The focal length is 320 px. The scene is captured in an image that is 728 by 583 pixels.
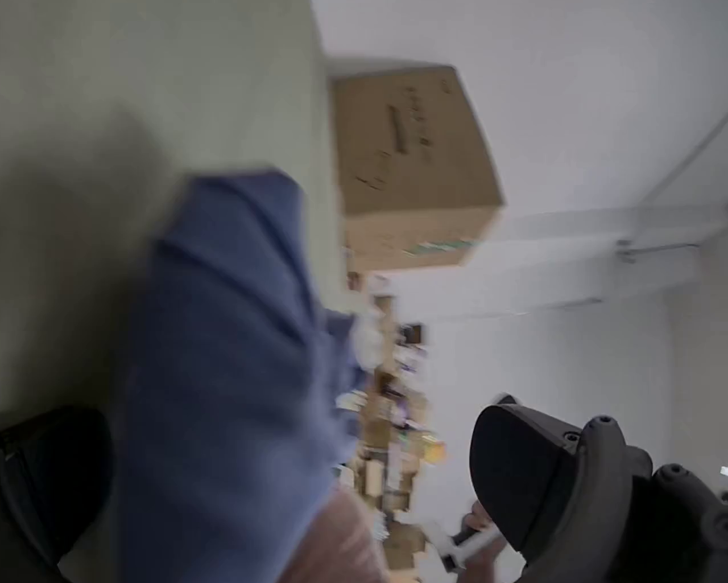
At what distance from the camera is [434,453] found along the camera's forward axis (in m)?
2.88

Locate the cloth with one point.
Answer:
(219, 382)

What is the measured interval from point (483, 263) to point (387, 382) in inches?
61.74

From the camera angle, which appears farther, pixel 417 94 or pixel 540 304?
pixel 540 304

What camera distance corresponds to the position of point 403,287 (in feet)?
10.43

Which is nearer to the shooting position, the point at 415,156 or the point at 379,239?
the point at 415,156

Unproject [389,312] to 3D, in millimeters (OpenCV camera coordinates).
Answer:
(152, 124, 1933)

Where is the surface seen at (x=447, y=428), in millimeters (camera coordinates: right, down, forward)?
(980, 1514, 3398)

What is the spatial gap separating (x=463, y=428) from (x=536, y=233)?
2.20 m

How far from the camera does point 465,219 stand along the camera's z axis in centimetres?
93.0

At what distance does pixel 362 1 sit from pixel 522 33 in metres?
0.60

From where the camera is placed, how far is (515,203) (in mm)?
2087

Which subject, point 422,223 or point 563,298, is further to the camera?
point 563,298

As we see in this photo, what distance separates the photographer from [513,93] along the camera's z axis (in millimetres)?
1130

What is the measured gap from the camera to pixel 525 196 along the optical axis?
6.550 feet

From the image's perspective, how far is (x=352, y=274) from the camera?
1.38 metres

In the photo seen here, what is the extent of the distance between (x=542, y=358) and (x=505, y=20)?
3.62m

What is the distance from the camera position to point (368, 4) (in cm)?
73.6
